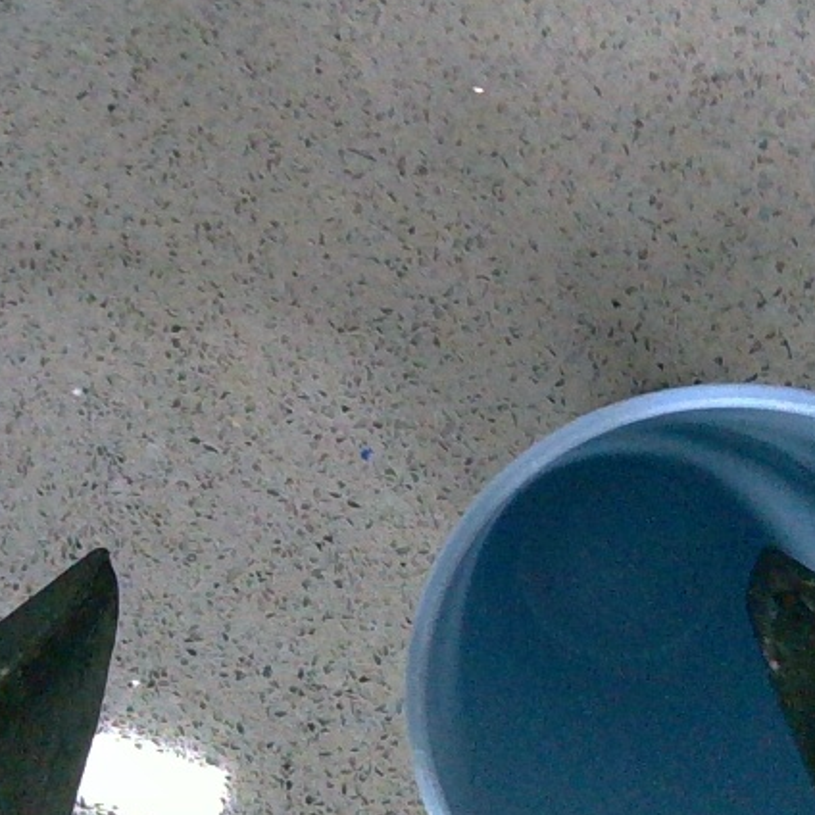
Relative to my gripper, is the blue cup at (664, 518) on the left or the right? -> Should be right.
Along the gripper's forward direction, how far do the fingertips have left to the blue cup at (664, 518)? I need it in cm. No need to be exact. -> 7 cm forward.
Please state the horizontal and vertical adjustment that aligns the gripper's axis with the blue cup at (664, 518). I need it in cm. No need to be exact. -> It's 7 cm right and 4 cm down.
